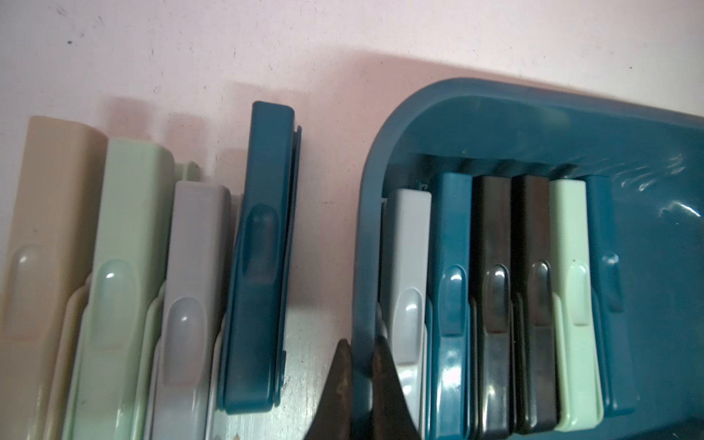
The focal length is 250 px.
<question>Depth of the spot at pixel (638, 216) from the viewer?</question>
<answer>roughly 199 millimetres</answer>
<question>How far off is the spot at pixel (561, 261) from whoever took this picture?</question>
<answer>roughly 152 millimetres</answer>
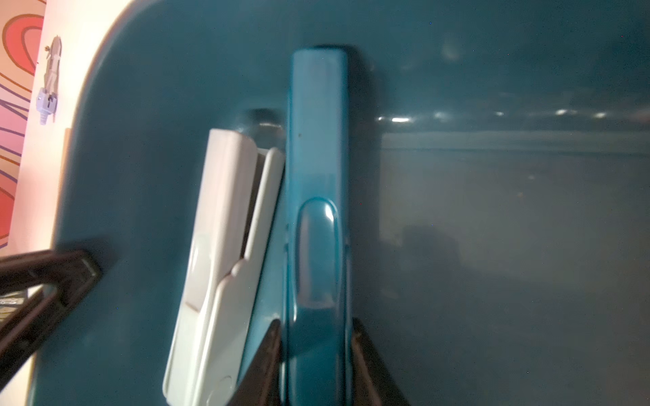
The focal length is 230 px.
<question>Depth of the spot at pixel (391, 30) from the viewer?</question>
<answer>roughly 74 millimetres</answer>
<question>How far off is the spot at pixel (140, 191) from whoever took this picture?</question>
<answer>roughly 121 millimetres</answer>
